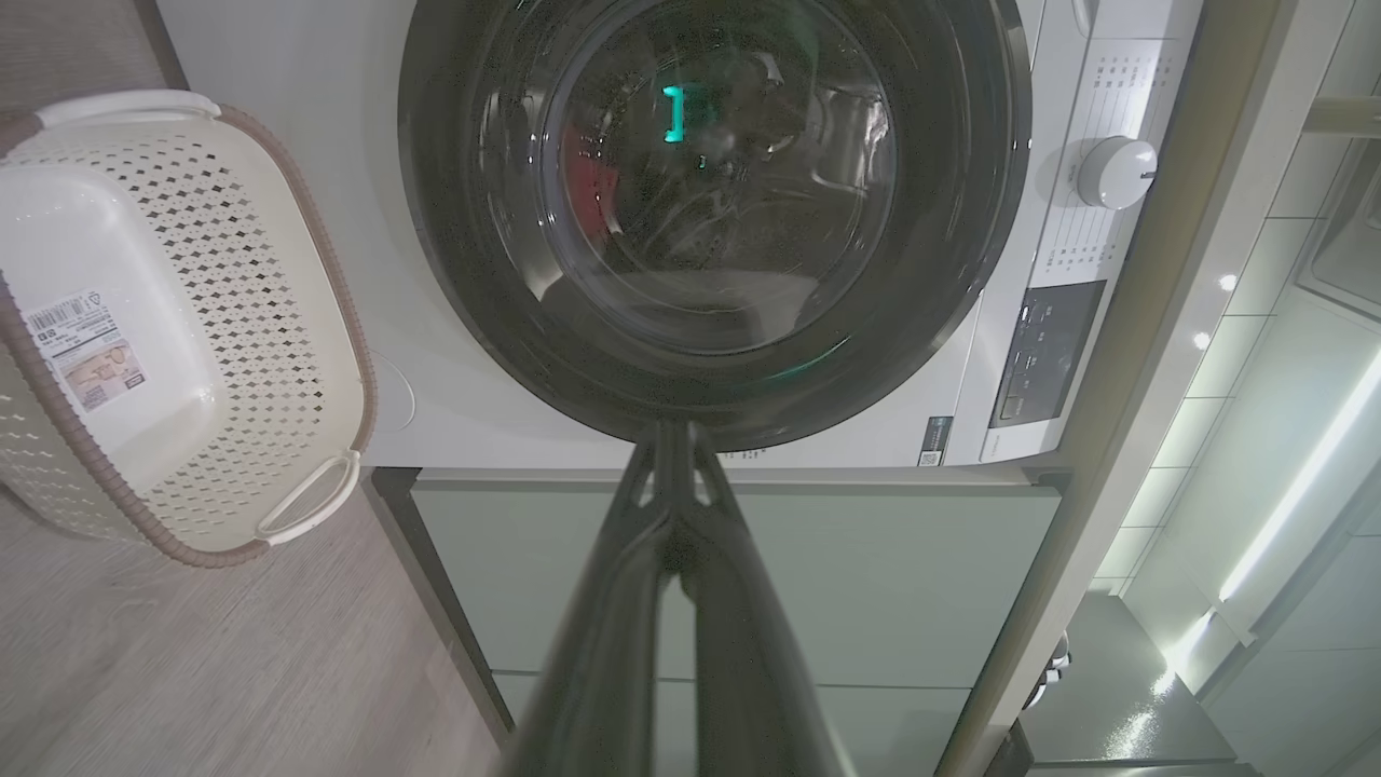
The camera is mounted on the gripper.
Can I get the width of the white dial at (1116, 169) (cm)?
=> 5.9 centimetres
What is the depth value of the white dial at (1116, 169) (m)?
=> 0.415 metres
